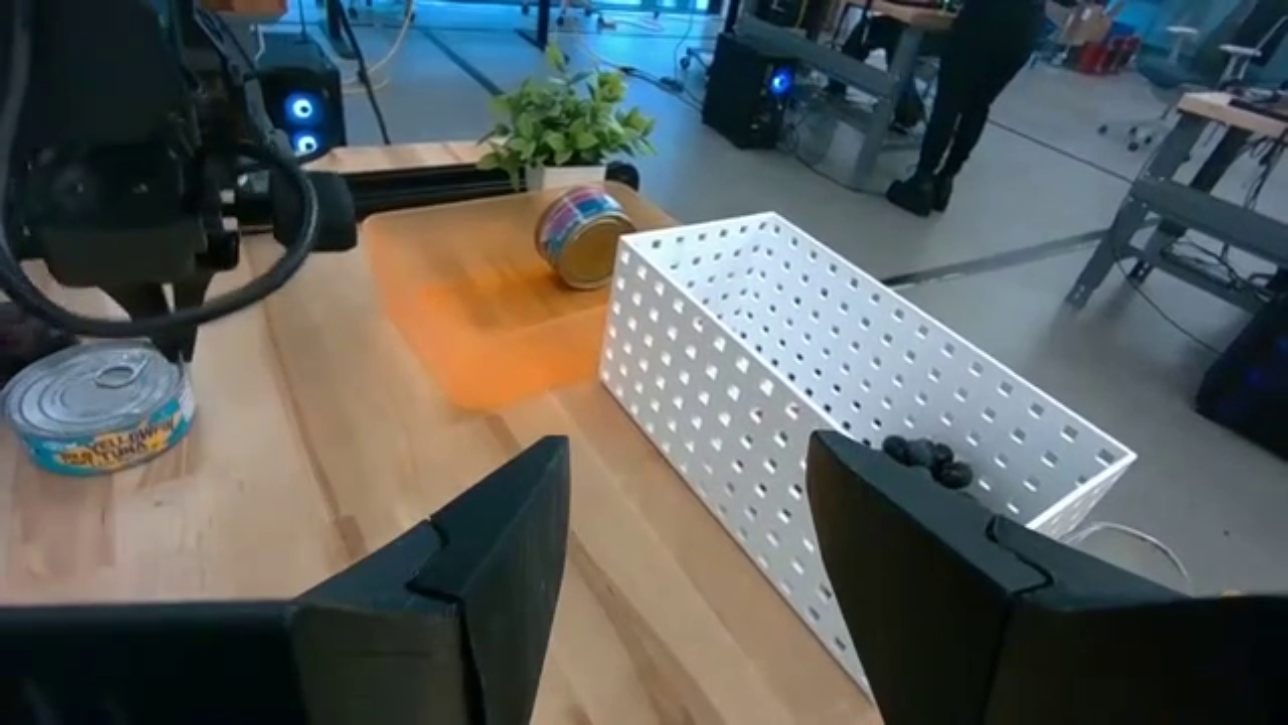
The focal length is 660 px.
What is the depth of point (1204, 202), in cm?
225.3
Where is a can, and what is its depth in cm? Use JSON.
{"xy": [584, 224], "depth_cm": 55.3}
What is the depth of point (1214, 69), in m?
4.658
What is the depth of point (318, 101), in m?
1.985
